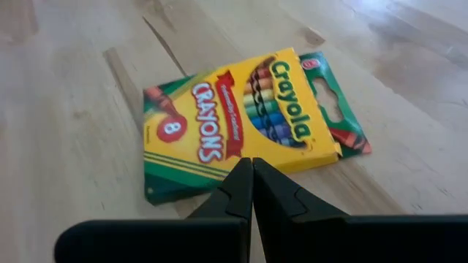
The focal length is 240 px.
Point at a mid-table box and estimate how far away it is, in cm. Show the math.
Position in the image: (241, 117)
Opposite edges: (143, 145), (345, 97)
Size in the image = √((345 − 143)² + (145 − 97)²) = 208 px
Actual size ≈ 11.4 cm
Distance from the camera = focal length × actual size ÷ size in the image = 240 × 11.4 ÷ 208 = 13.2 cm
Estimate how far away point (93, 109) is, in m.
0.166
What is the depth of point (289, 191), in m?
0.074
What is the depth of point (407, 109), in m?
0.122
